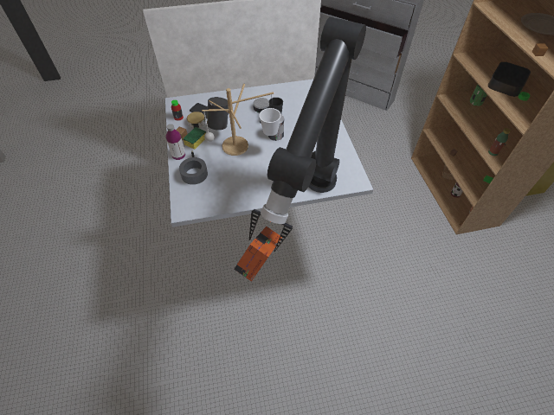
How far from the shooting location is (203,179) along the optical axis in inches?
64.20

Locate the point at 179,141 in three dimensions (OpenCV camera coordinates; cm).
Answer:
(-41.6, -28.3, 164.0)

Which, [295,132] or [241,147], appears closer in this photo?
[295,132]

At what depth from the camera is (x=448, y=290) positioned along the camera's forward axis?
2190mm

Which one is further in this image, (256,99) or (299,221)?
(299,221)

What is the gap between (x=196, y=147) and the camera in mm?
1747

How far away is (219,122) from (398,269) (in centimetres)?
135.6

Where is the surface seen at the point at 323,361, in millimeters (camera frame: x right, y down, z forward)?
(236, 789, 1961)

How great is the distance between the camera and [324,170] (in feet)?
4.952

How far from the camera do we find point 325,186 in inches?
61.83

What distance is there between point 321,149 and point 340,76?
0.371m

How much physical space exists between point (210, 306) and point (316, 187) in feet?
3.292

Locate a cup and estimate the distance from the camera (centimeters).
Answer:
[270, 117], 161.8 centimeters

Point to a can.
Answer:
(196, 119)

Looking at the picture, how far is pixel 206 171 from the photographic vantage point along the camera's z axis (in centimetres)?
163.1

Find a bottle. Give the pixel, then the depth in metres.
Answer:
(175, 143), 1.630 metres

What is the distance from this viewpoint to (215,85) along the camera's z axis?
216.8 centimetres

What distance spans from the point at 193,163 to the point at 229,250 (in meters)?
0.833

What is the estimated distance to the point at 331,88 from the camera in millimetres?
1085

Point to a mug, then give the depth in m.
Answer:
[217, 117], 1.670 m

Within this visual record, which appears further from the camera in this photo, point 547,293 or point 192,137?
point 547,293
